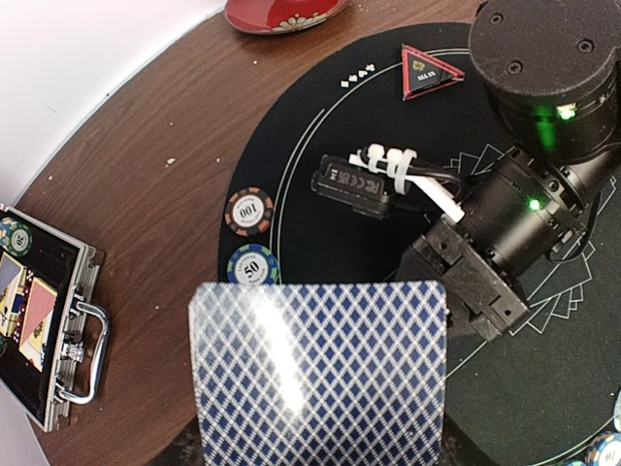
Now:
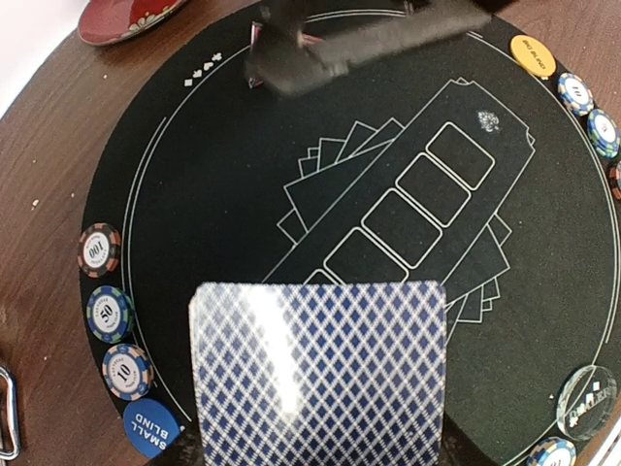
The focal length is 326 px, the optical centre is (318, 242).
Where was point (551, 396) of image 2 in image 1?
[612, 393]
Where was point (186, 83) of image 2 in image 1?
[343, 84]
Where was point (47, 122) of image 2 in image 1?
[187, 91]
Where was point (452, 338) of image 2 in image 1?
[547, 328]
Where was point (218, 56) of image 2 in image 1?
[372, 67]
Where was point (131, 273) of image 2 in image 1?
[280, 238]
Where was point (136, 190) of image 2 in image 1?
[293, 166]
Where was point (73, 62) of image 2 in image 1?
[216, 43]
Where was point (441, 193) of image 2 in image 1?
hidden
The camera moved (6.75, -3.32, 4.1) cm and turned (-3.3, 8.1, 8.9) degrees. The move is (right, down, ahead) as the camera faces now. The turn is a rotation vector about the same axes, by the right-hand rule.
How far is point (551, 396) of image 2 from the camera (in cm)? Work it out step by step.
Same point in image 1: (612, 393)
Lens distortion: too large to triangulate
Depth by eye ≈ 17.7 cm
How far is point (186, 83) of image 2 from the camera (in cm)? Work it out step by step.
Same point in image 1: (343, 84)
Lens distortion: too large to triangulate
Depth by eye ≈ 23.2 cm
